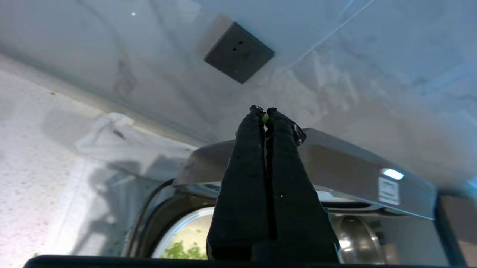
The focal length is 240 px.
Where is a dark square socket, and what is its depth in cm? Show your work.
Location: (239, 52)
Edges: (218, 39), (257, 71)
Size in pixels = √((257 - 218)² + (71 - 39)²) = 50 px
Physical size ≈ 9.1 cm
Depth = focal length · physical size / size in pixels = 240 · 9.1 / 50 = 43.7 cm
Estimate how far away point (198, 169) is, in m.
0.290
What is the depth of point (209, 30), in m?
0.396
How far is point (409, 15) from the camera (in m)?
0.363
